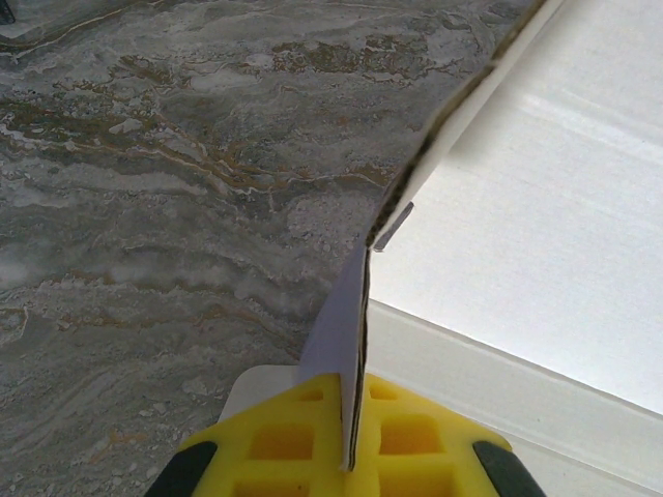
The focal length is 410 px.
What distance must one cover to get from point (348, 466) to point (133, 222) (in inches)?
7.09

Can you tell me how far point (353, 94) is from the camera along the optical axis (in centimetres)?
26.6

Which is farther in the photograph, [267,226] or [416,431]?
[267,226]

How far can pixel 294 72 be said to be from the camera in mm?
261

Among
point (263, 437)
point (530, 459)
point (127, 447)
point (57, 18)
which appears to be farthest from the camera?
point (57, 18)

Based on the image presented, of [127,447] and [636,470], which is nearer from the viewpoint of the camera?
[127,447]

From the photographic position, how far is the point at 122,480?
15.7cm

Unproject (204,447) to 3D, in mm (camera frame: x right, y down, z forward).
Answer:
(-20, 31, 62)

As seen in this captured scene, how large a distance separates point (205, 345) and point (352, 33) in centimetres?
23.5

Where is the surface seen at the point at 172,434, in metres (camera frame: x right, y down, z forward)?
(-0.068, 0.077, 0.168)

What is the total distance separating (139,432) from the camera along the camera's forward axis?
16.5 centimetres

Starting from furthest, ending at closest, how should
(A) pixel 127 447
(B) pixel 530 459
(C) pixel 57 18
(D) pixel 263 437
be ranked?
(C) pixel 57 18
(B) pixel 530 459
(A) pixel 127 447
(D) pixel 263 437

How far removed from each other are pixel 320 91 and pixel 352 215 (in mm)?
90

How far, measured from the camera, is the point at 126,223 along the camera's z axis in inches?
7.79

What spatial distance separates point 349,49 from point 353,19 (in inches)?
1.27

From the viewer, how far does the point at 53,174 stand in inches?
7.83

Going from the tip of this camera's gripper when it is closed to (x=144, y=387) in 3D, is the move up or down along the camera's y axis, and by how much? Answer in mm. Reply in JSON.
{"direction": "down", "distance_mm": 24}

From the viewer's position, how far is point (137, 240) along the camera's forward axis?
196 millimetres

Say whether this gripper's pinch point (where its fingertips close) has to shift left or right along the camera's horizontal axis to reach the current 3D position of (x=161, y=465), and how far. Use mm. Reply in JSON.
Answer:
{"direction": "left", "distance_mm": 72}

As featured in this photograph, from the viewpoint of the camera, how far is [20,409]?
6.26 inches

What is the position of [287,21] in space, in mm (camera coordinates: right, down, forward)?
(-34, -158, 279)

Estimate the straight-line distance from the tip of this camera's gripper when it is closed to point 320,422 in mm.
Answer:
24

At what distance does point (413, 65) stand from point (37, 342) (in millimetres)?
277

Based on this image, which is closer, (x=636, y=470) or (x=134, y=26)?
(x=636, y=470)

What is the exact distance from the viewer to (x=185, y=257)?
19.8cm

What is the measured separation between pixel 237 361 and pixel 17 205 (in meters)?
0.13

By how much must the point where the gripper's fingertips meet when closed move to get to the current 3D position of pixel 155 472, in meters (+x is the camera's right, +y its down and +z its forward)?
(-0.074, 0.054, 0.068)
